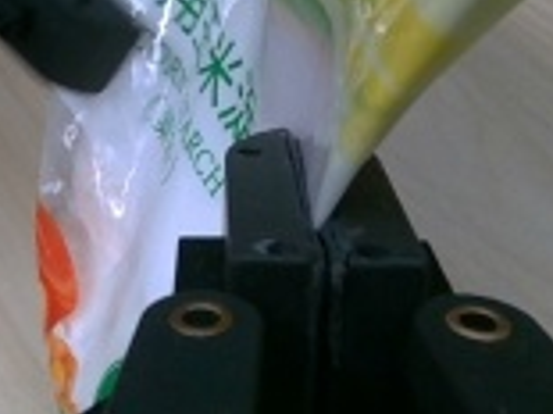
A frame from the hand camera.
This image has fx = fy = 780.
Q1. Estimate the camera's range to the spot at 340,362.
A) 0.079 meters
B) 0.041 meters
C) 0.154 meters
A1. A

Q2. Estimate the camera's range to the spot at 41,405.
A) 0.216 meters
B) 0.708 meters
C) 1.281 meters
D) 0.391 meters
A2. A

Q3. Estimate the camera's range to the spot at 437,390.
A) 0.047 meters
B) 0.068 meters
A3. B

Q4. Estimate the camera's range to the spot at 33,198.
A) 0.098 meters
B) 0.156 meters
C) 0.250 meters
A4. C

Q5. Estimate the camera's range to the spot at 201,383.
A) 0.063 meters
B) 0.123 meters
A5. A

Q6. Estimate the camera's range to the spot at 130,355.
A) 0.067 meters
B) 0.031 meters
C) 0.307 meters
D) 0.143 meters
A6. A

